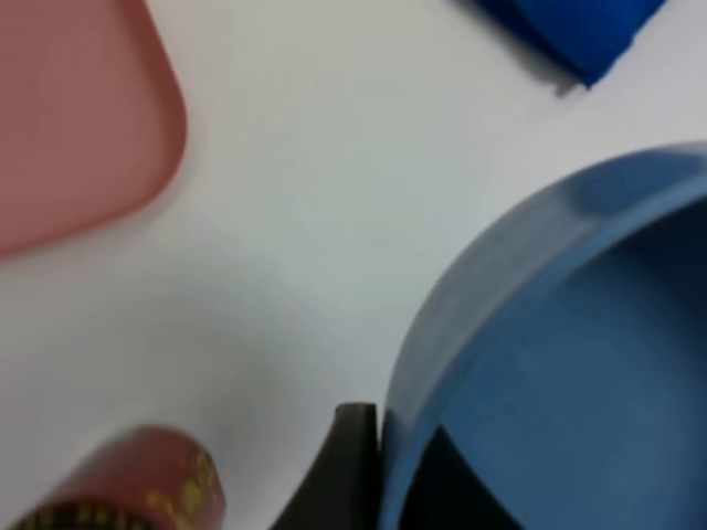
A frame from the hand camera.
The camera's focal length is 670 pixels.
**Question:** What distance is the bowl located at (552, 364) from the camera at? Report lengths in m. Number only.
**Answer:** 0.144

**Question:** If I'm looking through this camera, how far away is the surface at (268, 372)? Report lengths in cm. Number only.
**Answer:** 28.4

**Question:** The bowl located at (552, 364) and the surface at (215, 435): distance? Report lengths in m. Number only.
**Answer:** 0.175

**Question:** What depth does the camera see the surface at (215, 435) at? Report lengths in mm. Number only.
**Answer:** 280

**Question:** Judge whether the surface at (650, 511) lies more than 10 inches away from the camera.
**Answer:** No.

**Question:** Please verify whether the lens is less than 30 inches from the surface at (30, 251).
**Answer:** Yes.

